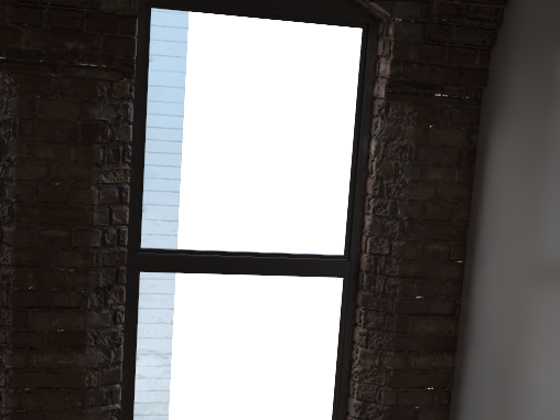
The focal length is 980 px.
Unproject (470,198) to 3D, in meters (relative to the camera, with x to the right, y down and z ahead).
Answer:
(0.76, -0.04, 3.87)

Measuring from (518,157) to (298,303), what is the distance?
3.66 ft

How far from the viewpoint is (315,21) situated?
385 centimetres

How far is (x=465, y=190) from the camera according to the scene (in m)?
3.86

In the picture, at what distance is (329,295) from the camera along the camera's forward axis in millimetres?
4018

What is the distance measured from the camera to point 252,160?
390 centimetres

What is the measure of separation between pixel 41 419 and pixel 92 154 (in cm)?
101

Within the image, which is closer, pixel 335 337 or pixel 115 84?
pixel 115 84

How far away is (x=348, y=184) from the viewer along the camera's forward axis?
398 cm

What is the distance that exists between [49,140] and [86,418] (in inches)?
41.5

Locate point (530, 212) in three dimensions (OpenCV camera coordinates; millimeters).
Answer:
(866, 7, 3321)

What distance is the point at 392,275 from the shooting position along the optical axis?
389 centimetres

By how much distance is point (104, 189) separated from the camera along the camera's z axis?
3655mm

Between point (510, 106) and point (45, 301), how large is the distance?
1.85 metres

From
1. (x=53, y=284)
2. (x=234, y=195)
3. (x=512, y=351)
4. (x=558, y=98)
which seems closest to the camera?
(x=558, y=98)

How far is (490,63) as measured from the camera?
3.76 meters

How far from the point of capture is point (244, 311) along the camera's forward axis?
3966mm

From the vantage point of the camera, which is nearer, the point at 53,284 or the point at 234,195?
the point at 53,284

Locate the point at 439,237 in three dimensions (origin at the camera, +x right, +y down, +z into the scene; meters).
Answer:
(0.64, 0.11, 3.87)

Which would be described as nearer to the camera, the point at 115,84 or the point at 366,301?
the point at 115,84

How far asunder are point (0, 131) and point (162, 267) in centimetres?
79

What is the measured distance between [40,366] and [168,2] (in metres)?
1.43

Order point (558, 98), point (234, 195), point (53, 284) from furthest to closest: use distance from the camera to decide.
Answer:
point (234, 195), point (53, 284), point (558, 98)
